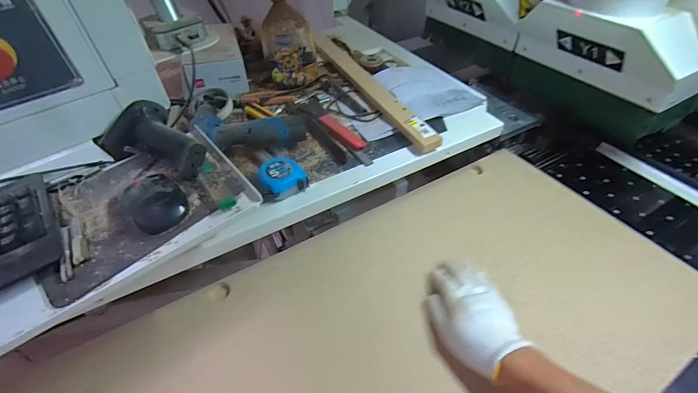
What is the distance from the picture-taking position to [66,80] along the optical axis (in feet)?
1.442

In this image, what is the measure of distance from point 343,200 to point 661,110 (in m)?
0.614

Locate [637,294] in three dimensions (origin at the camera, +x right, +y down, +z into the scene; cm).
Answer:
(45.6, 15.5, 54.8)

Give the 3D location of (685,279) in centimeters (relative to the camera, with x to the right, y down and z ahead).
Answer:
(54.4, 13.3, 55.9)

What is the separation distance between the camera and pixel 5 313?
1.106 ft

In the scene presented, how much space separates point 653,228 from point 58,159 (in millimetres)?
1029

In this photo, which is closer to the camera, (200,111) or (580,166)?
(200,111)

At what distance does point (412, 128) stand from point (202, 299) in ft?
1.558

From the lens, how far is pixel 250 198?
429 millimetres

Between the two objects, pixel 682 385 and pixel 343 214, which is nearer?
pixel 682 385

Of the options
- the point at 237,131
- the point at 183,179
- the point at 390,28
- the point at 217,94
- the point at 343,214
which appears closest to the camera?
the point at 183,179

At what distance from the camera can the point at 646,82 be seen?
0.630 m

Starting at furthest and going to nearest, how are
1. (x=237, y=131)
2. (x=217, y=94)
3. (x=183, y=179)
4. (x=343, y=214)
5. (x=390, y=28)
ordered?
(x=390, y=28)
(x=343, y=214)
(x=217, y=94)
(x=237, y=131)
(x=183, y=179)

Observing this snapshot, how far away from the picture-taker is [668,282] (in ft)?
1.827

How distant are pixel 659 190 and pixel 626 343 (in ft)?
1.432

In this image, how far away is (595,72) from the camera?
27.91 inches

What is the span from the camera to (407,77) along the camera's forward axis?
0.810 metres

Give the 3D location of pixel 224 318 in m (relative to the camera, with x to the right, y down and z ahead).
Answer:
(-0.197, 0.192, 0.547)

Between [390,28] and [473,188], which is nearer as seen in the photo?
[473,188]

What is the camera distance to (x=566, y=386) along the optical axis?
37.8 cm

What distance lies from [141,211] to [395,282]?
0.402 m

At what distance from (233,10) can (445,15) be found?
1653 millimetres

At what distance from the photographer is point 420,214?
0.688 m
